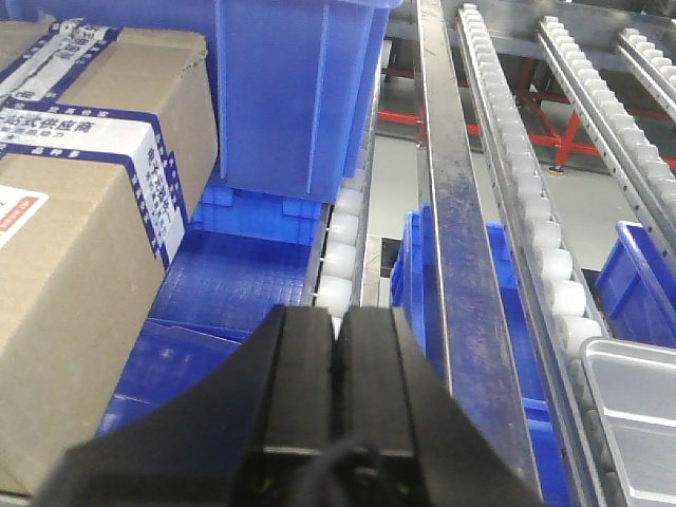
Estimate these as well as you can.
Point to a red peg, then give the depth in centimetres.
Not found
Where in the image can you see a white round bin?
No white round bin visible
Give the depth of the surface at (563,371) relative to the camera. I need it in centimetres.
33 centimeters
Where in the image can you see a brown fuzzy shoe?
Brown fuzzy shoe not visible
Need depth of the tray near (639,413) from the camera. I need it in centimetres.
29 centimeters
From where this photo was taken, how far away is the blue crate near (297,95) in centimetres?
35 centimeters
